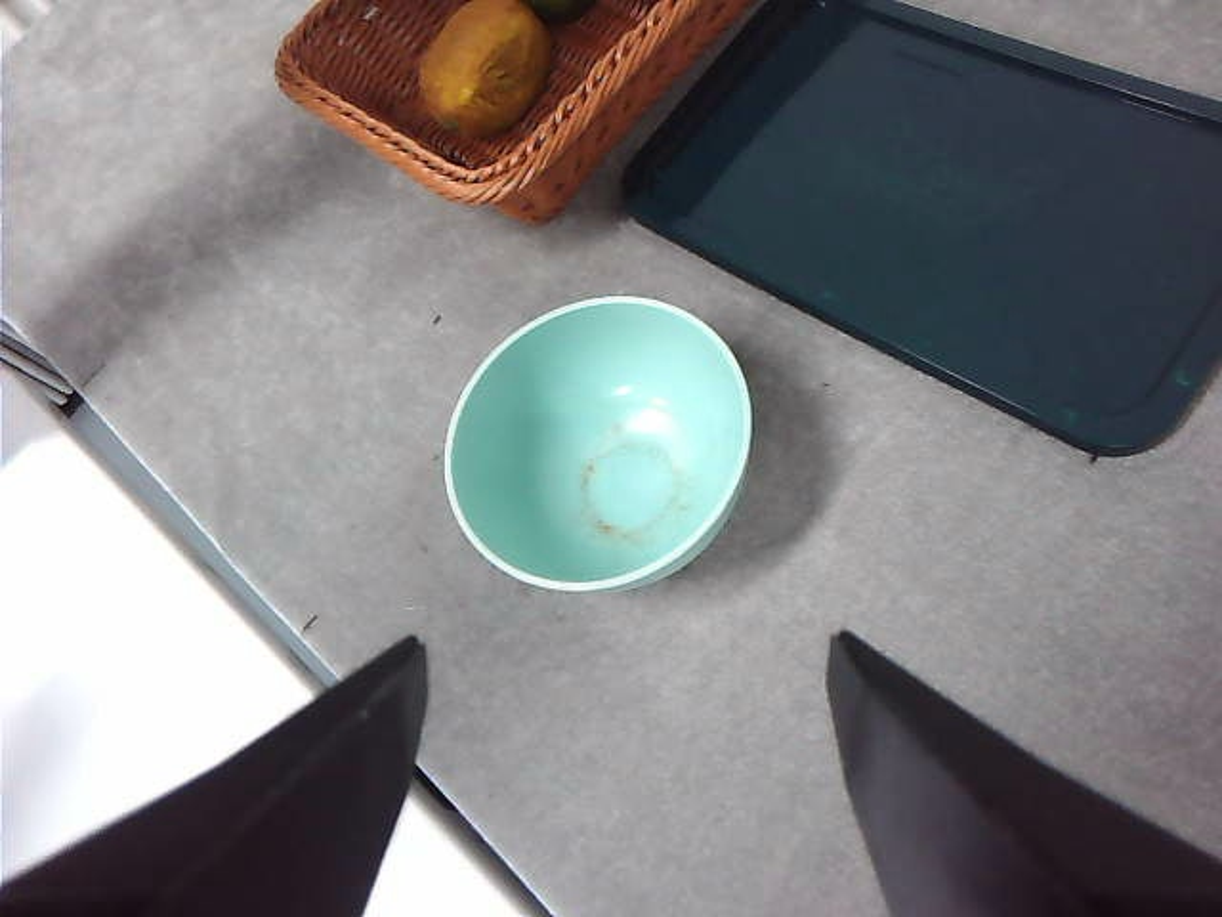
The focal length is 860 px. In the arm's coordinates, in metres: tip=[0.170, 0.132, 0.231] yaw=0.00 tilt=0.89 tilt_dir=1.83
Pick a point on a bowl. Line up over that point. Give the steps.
Bowl: at (602, 449)
Going straight down, the gripper lands at: (806, 810)
Gap right in the picture ~ -0.075 m
Gap up in the picture ~ 0.148 m
Picture right, in the arm's axes = (cos(yaw), sin(yaw)) = (cos(0.00), sin(0.00)) = (1.000, 0.000)
Picture up, in the arm's axes = (-sin(yaw), cos(yaw)) = (0.000, 1.000)
Move = gap right * picture right + gap up * picture up = -0.075 * (1.000, 0.000) + 0.148 * (0.000, 1.000) = (-0.075, 0.148) m
New position = tip + move = (0.170, 0.132) + (-0.075, 0.148) = (0.095, 0.280) m
Distance to move = sqrt((-0.075)**2 + 0.148**2) = 0.166 m
Lined up before moving (within 0.02 m)? 0.166 >= 0.02, so no
